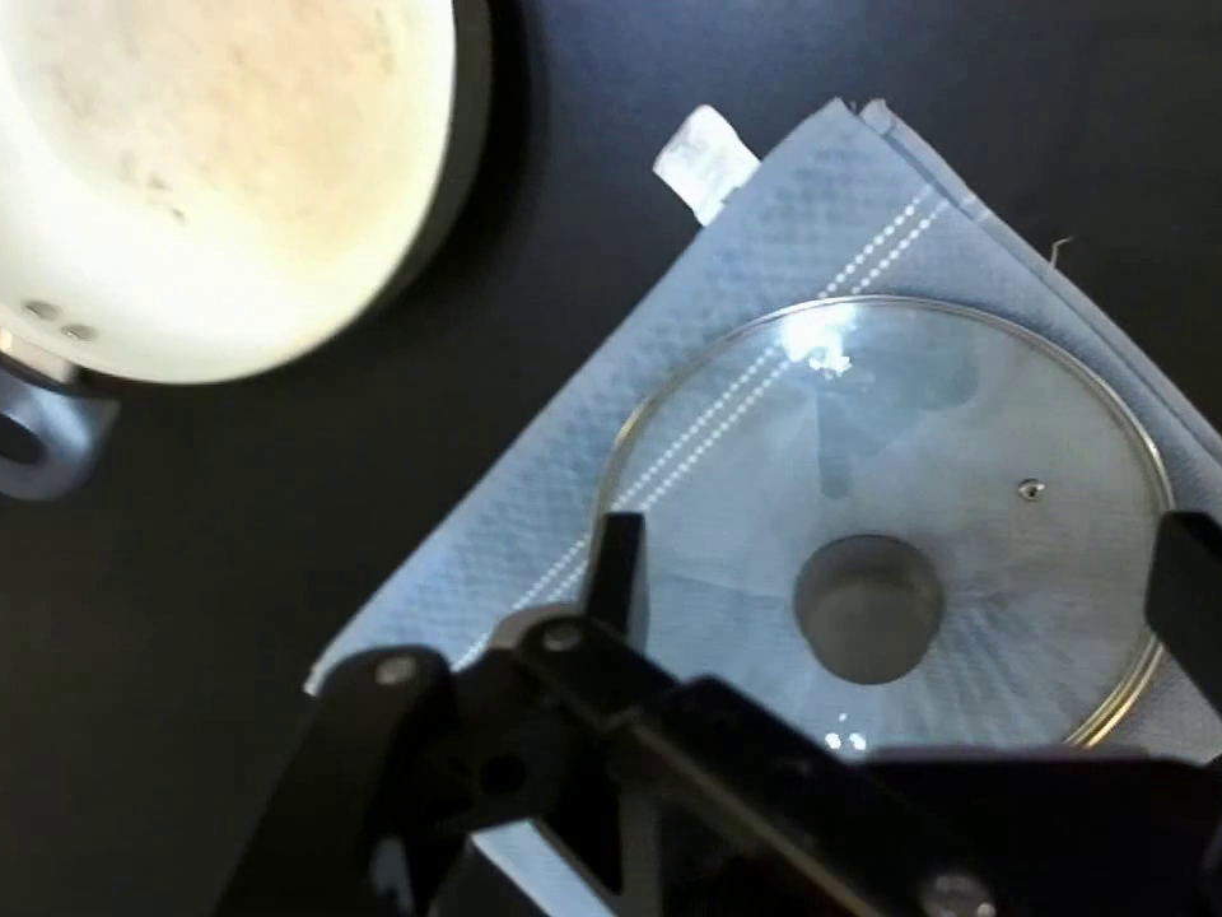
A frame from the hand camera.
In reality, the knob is 6.8 centimetres wide.
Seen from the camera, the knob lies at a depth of 40.4 centimetres.
